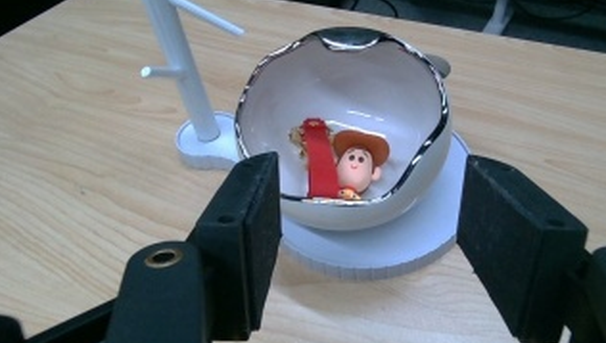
What's the z-distance of the bowl located at 348,135 from the camera?
about 28.7 cm
Length of the straight line joining the bowl located at 348,135 and the point at 432,192?
about 7.5 cm
Who is nearer to the camera, the point at 142,205 or the point at 231,259?
the point at 231,259
How far away from the viewer does the point at 443,213 sit?
about 28.3 cm
